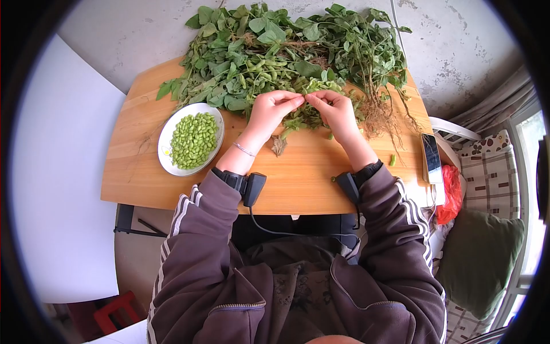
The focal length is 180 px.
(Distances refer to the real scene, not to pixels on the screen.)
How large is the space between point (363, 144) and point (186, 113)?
45.5 centimetres

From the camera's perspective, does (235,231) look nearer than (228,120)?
No

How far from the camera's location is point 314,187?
0.38 m

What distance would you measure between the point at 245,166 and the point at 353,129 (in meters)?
0.23

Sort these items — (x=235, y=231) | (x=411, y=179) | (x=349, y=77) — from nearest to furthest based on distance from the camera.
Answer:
(x=411, y=179), (x=349, y=77), (x=235, y=231)

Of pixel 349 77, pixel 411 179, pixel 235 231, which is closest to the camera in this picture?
pixel 411 179

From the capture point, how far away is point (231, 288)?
0.23m

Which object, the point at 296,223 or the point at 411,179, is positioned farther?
the point at 296,223

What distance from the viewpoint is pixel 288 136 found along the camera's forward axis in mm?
404

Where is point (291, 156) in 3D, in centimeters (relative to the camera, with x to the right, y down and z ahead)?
(2.0, -5.3, 39.6)

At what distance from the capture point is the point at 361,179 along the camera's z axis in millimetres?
332

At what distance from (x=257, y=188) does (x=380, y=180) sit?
9.60 inches

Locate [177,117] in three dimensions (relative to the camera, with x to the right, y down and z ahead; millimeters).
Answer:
(-296, -177, 408)

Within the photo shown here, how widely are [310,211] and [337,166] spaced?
0.398 feet

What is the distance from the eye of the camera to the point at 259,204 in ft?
1.24

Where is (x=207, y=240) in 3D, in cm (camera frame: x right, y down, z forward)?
(-13.1, 10.6, 27.8)

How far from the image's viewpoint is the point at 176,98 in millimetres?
445

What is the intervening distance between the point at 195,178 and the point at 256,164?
0.490 feet

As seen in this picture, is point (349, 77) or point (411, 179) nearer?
point (411, 179)

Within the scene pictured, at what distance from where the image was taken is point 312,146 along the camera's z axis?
40.0 cm

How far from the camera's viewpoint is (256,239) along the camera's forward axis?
505 millimetres

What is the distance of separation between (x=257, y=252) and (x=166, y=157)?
35.5 cm

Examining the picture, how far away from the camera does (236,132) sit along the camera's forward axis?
0.42 metres
